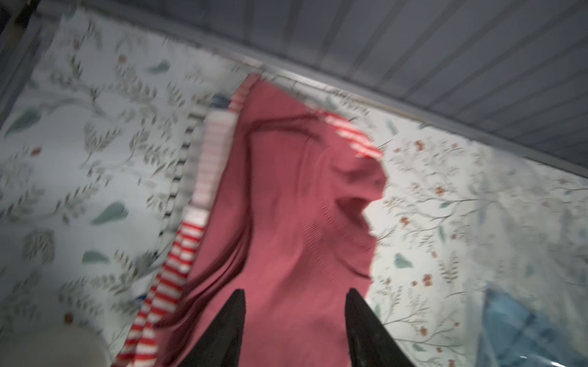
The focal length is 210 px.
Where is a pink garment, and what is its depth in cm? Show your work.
Location: (288, 243)
Opposite edges: (208, 222), (368, 287)
Apparent size = sqrt((368 - 208)^2 + (287 - 222)^2) = 173 px
Actual size ≈ 15.5 cm
Distance from the camera = focal length * actual size / apparent size = 210 * 15.5 / 173 = 18.8 cm
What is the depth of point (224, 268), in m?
0.171
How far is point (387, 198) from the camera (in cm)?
30.0
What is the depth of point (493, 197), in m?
0.362
